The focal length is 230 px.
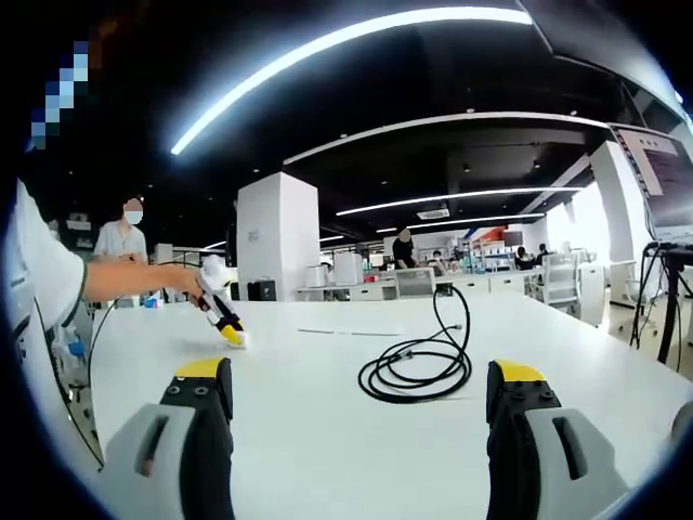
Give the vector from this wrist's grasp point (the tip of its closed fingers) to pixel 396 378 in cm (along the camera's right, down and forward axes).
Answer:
(4.0, 10.4, 16.1)

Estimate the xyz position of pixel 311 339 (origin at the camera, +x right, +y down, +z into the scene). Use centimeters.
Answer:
(-11.8, 18.1, 52.5)

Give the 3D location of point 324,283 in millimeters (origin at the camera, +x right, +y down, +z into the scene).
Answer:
(-473, 246, 3021)

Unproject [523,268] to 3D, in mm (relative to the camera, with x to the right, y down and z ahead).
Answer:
(2236, 44, 2540)

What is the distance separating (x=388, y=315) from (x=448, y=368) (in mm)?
462

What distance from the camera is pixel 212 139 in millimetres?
2243

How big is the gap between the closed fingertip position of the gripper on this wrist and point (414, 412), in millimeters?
134

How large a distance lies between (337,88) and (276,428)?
2709 millimetres

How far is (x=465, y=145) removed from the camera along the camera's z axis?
3.000 metres

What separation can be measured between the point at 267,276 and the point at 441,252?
14.435 feet

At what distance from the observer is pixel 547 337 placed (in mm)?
302

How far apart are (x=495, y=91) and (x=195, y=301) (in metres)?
3.234

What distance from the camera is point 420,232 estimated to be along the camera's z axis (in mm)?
5995

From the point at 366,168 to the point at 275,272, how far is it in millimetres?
2325

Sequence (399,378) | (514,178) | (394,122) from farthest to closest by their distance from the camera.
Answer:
(514,178), (394,122), (399,378)

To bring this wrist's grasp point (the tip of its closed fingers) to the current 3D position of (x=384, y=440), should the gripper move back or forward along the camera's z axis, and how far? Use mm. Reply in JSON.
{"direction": "forward", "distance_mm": 33}

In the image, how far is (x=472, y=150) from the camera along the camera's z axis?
3.084 m

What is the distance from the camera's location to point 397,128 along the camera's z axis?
253.6 cm

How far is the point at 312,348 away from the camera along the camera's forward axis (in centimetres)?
45.9

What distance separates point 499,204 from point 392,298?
15.583ft

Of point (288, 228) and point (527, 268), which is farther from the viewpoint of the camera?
point (288, 228)

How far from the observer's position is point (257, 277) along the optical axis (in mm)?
3239

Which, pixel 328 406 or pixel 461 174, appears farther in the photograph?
pixel 461 174

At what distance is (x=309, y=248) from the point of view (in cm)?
372.7

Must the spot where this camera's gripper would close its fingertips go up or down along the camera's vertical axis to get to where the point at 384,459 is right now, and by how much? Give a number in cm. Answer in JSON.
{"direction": "down", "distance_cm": 10.1}

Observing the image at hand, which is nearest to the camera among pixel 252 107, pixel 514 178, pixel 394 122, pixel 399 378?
pixel 399 378

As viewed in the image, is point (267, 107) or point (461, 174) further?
point (461, 174)
